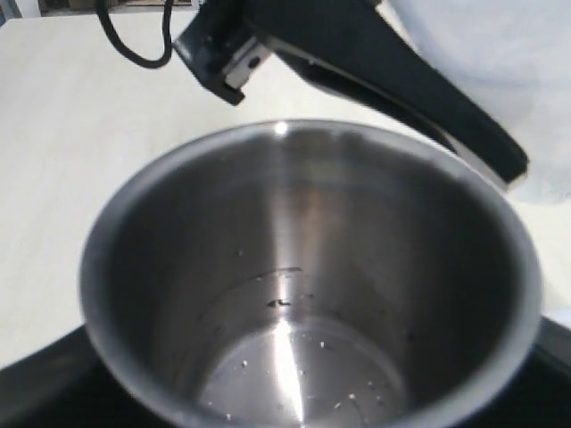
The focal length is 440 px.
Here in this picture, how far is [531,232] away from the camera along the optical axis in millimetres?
272

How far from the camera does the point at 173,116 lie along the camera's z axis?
1.244 ft

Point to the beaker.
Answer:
(500, 53)

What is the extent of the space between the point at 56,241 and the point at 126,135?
11.9cm

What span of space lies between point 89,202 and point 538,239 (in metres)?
0.281

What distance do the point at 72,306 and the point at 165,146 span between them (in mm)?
151

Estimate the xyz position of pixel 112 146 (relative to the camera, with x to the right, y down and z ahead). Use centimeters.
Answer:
(-13.2, -3.9, 34.0)

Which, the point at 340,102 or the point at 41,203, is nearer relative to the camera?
the point at 41,203

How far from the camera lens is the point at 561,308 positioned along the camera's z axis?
0.742ft

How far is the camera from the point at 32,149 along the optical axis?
335 mm

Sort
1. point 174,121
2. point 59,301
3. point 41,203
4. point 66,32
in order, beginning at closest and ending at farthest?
1. point 59,301
2. point 41,203
3. point 174,121
4. point 66,32

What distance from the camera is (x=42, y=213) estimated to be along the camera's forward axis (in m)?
0.279

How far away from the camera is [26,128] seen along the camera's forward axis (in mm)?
358

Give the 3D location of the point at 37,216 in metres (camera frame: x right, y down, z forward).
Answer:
(-0.155, 0.011, 0.277)

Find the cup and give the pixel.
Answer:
(294,268)

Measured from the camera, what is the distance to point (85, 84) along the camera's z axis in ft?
1.391

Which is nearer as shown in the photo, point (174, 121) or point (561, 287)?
point (561, 287)

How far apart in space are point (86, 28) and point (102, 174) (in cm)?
32.4

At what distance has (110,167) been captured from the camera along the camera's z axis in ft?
1.047
